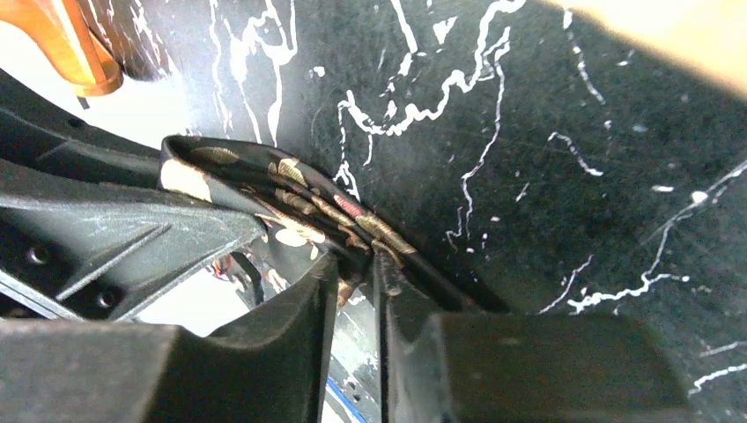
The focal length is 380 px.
(1) The fabric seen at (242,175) — left of the gripper or not? Reply YES or NO.
Solution: YES
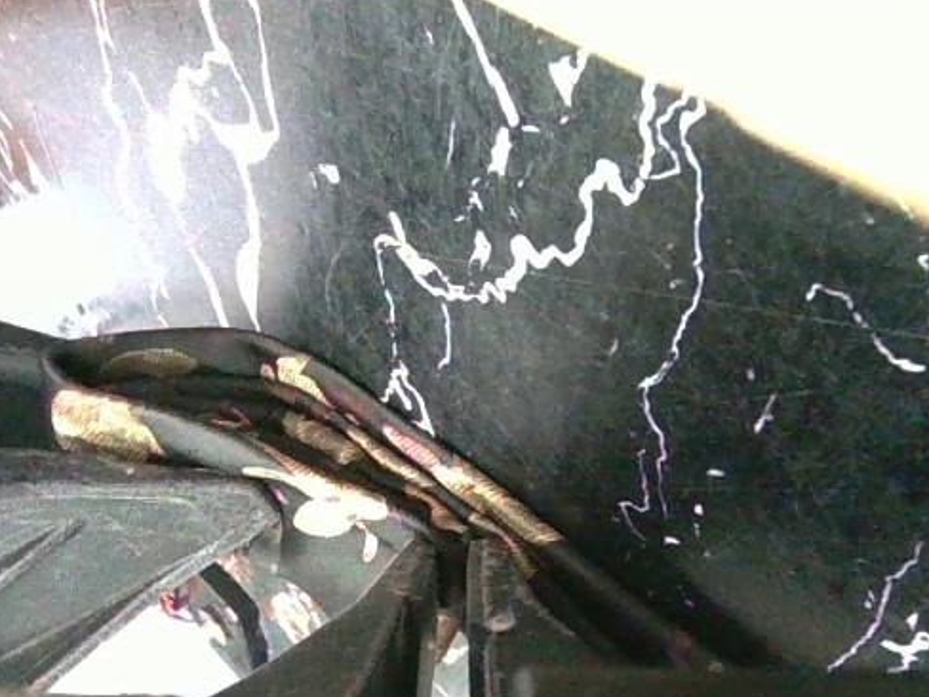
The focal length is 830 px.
(2) The fabric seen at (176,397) — left of the gripper or not? Reply YES or NO.
Solution: YES
